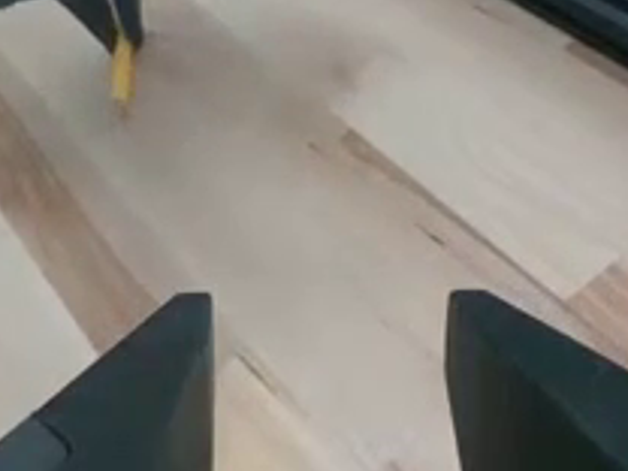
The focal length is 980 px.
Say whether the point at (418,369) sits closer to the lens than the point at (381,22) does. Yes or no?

Yes.

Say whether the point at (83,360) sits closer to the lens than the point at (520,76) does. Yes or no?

Yes.

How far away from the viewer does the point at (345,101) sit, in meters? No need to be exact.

0.41

